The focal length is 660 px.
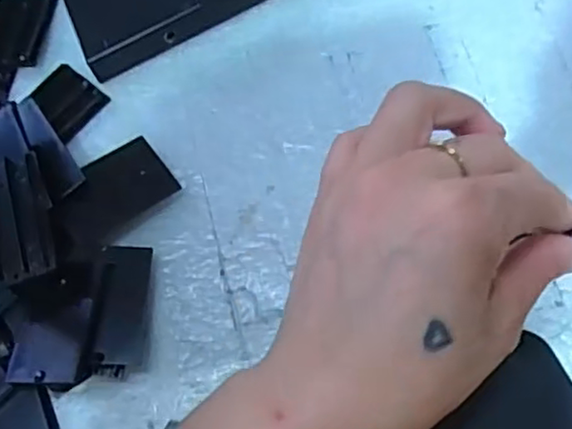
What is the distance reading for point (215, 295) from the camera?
0.30m

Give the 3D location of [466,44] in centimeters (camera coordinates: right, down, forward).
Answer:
(9.0, -8.5, 33.9)

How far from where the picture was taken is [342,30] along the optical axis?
35.0 centimetres

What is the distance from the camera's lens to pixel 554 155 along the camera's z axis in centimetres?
30.7

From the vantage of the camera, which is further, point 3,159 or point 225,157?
point 225,157

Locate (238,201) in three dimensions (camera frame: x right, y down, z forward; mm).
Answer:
(-23, -6, 315)

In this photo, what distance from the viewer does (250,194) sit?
1.039 feet

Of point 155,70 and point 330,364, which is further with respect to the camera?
point 155,70

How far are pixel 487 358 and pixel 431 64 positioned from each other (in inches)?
7.28

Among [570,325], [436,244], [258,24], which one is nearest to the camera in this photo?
[436,244]

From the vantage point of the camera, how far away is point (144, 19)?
0.34 metres

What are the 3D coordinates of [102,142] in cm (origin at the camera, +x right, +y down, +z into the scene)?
(-9.3, -3.6, 33.3)

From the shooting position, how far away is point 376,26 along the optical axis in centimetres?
35.0

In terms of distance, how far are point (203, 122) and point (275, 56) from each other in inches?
2.06

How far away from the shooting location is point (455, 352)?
0.18m

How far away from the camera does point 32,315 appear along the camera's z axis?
0.918 ft

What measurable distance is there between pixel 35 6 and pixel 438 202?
286 millimetres

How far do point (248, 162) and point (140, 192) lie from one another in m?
0.05

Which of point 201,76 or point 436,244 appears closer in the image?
point 436,244

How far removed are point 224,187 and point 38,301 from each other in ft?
0.33

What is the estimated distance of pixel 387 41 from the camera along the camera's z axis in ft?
1.13

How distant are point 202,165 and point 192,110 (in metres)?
0.03

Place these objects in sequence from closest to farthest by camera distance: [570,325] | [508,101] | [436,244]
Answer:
[436,244], [570,325], [508,101]
